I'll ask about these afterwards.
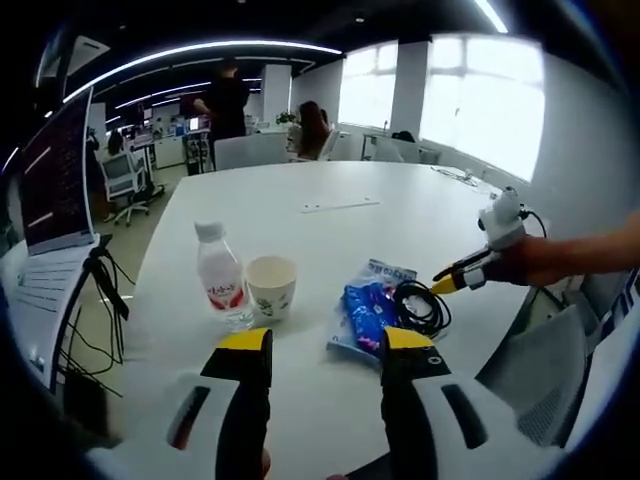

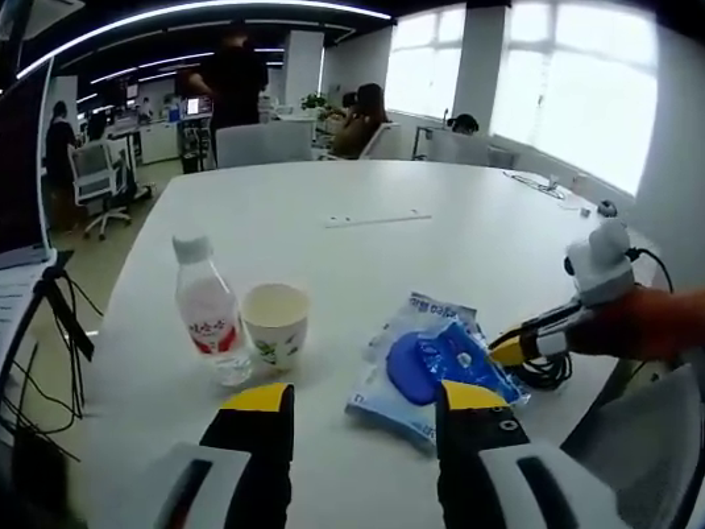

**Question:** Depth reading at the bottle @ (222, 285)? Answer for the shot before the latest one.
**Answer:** Somewhere near 212 millimeters.

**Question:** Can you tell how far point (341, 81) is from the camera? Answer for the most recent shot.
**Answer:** The depth is 5335 millimeters.

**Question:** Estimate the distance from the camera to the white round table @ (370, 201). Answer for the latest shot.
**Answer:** 755 millimeters, roughly.

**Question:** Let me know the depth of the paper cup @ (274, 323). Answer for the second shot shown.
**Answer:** Its depth is about 272 millimeters.

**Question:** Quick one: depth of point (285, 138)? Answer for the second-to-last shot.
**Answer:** About 1179 millimeters.

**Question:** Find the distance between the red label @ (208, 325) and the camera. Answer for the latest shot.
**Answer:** That's 211 millimeters.

